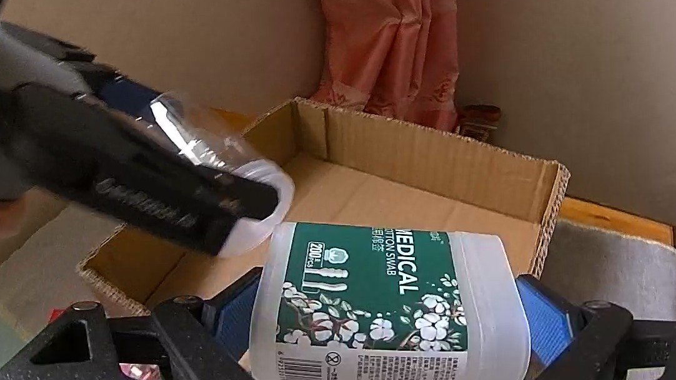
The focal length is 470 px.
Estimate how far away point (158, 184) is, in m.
0.122
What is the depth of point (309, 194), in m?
0.402
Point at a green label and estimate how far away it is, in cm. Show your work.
Position in the image: (359, 287)
Opposite edges: (284, 282), (459, 294)
Apparent span = sqrt((459 - 284)^2 + (294 - 282)^2) = 175 px
Real span ≈ 4.8 cm
Depth = focal length * real span / apparent span = 470 * 4.8 / 175 = 12.9 cm
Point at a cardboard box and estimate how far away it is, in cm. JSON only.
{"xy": [359, 168], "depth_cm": 43.0}
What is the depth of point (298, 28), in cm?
81.2
